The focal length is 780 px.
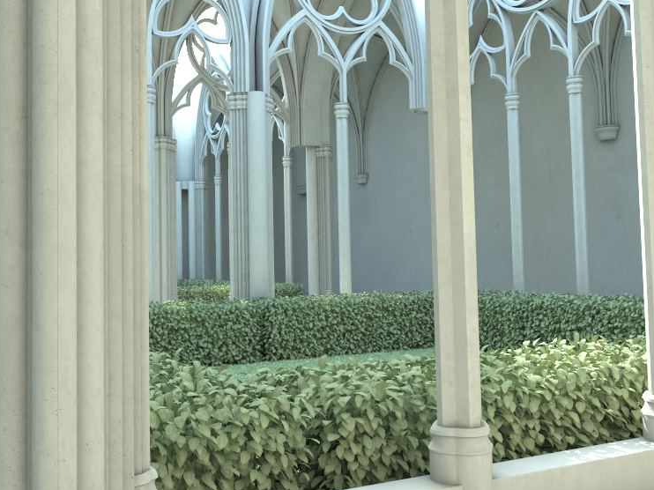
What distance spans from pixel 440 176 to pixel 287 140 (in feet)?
48.1

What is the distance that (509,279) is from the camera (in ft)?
61.3

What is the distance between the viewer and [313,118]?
17656 mm

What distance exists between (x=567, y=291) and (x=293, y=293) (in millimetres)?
6003

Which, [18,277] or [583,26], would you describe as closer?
[18,277]

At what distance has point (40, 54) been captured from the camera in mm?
2165

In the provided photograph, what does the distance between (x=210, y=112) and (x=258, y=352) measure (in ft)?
50.2

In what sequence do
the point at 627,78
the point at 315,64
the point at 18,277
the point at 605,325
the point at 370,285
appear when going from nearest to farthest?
the point at 18,277 → the point at 605,325 → the point at 627,78 → the point at 315,64 → the point at 370,285

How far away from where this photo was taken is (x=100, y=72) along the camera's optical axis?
2355mm

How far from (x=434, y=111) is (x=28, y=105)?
166 centimetres

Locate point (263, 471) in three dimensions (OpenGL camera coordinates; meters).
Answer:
(-0.26, -0.91, -3.18)

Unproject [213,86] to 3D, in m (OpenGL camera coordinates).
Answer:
(-2.46, 3.43, -16.74)

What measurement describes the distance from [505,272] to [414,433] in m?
15.6

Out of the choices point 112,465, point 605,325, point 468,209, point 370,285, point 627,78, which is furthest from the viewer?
point 370,285

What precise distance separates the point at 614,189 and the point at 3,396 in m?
15.4

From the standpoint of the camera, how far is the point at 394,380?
3.96 meters

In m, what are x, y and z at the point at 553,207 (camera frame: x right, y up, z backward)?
(4.97, 0.83, -17.44)

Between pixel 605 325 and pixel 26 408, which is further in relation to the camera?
pixel 605 325

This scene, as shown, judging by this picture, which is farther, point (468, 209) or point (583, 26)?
point (583, 26)

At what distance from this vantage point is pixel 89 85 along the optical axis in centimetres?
231

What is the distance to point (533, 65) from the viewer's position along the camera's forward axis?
17869 mm

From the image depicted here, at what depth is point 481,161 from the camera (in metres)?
19.4

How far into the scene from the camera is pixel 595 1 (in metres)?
15.6
